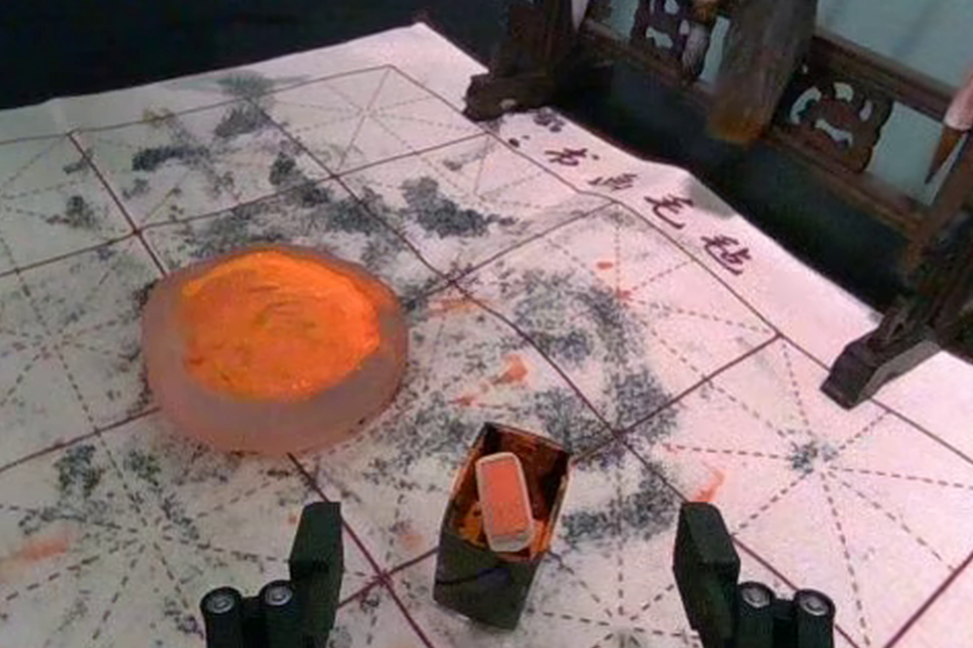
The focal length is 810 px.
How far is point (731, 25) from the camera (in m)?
0.327
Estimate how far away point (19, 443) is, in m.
0.262
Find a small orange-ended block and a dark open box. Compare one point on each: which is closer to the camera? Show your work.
Small orange-ended block: pixel (502, 502), depth ≈ 17.9 cm
Dark open box: pixel (488, 587), depth ≈ 20.9 cm
Comparison: 17.9 < 20.9
Closer to the camera: small orange-ended block
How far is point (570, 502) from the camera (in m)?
0.262
